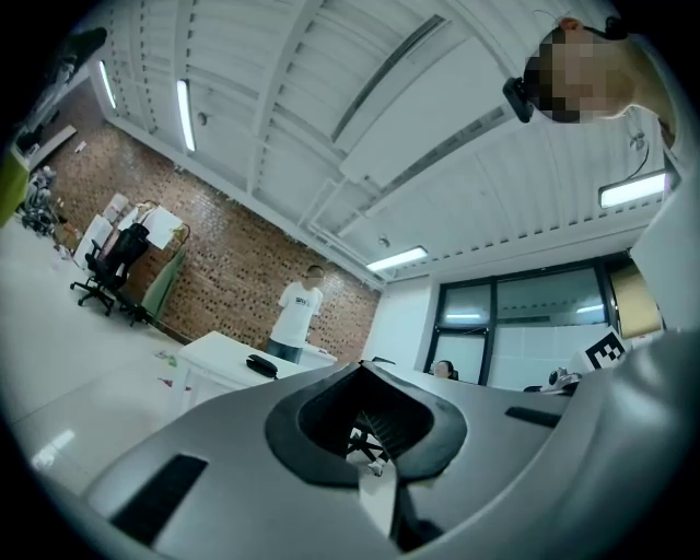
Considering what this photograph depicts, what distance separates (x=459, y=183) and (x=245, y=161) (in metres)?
3.066

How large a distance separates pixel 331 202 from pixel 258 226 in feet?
4.384

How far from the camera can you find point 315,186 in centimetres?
223.1

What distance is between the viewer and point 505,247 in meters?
1.847

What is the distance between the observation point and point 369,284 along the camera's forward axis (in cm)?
368.1

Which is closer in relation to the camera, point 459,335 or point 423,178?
point 423,178

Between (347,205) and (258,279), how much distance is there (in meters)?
1.793

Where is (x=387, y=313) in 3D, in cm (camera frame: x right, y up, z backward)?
(62.2, -68.3, -331.3)

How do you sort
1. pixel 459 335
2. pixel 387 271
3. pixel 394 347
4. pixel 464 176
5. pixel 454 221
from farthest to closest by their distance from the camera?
pixel 387 271, pixel 394 347, pixel 459 335, pixel 454 221, pixel 464 176

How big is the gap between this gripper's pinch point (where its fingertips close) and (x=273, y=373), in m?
0.783

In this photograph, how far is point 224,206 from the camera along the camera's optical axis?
2231mm

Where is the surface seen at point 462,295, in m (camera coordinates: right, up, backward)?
(1.789, -0.272, -2.559)

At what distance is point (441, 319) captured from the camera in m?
2.639

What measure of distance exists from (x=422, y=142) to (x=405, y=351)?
8.891ft

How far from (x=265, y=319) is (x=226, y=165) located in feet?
9.286

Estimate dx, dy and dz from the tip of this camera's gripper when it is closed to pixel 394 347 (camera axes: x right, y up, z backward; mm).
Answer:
(635, -1118, -2620)

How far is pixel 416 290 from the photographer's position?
9.909 ft

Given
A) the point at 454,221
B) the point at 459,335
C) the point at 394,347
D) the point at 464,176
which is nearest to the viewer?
the point at 464,176

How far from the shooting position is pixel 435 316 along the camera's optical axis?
2.679 meters

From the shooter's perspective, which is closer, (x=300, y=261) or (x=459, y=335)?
(x=459, y=335)

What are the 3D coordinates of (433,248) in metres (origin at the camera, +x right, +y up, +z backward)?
(1.268, 0.518, -2.591)

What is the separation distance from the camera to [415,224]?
2.287m

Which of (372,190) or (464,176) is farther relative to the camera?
(372,190)

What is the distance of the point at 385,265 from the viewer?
2.731 m

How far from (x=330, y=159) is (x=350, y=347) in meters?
3.181

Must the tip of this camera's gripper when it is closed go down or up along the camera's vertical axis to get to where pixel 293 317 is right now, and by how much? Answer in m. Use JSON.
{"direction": "down", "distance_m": 0.366}

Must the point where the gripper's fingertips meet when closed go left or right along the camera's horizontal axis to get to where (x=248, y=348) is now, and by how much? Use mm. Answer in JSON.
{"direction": "left", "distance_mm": 749}
